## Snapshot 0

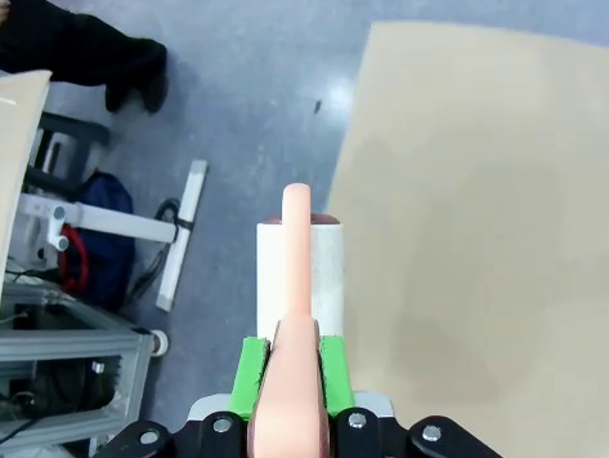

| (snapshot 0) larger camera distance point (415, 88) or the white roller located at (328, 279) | point (415, 88) |
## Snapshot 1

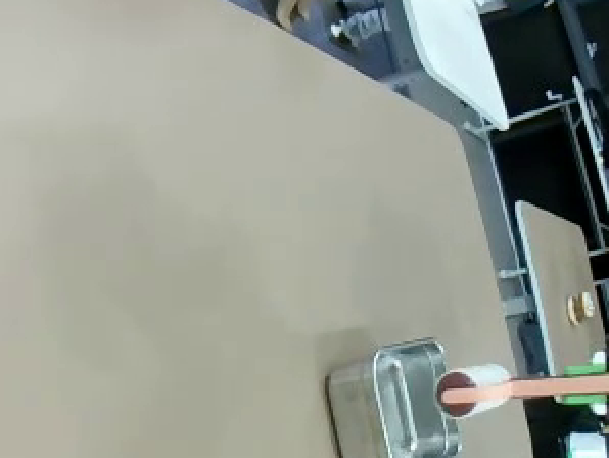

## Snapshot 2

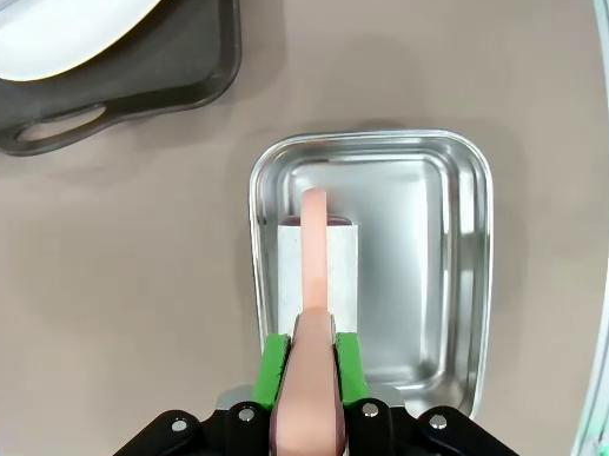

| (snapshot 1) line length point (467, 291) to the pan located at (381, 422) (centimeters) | 49.2 |
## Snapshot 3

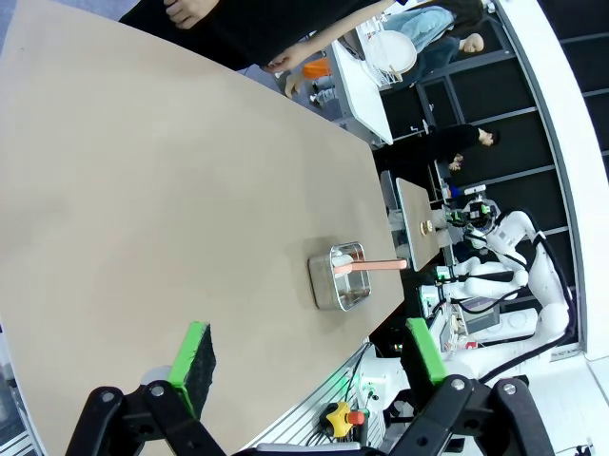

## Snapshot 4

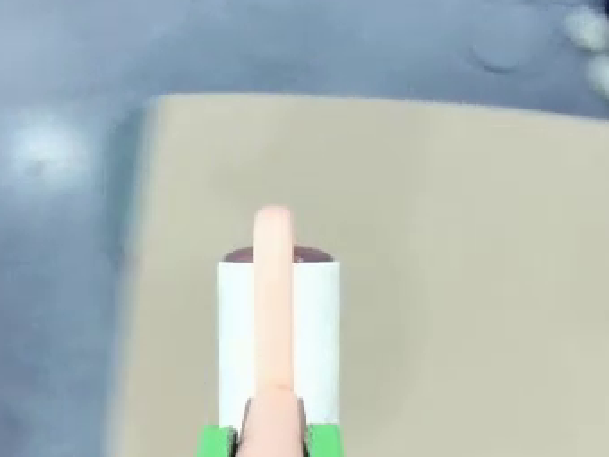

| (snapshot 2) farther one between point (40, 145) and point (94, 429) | point (94, 429) |
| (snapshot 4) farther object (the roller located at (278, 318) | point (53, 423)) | point (53, 423) |
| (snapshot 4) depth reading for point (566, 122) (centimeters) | 51.5 |
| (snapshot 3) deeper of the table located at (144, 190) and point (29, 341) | table located at (144, 190) |
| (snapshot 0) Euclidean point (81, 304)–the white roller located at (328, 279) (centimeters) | 161.3 |
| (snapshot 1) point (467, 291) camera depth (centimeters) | 105.5 |
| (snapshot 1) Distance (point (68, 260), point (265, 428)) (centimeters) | 21.0 |
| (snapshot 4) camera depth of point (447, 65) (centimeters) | 151.7 |
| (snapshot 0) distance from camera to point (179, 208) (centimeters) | 159.8 |
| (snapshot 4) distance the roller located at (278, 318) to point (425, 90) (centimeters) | 140.7 |
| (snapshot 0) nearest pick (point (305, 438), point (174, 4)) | point (305, 438) |
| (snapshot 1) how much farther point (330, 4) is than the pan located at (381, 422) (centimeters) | 244.5 |
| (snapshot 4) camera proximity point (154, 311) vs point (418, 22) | point (154, 311) |
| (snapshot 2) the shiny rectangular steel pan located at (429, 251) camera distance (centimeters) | 27.1 |
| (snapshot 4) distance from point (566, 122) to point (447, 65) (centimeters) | 105.4 |
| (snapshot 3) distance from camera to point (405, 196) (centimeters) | 212.8 |
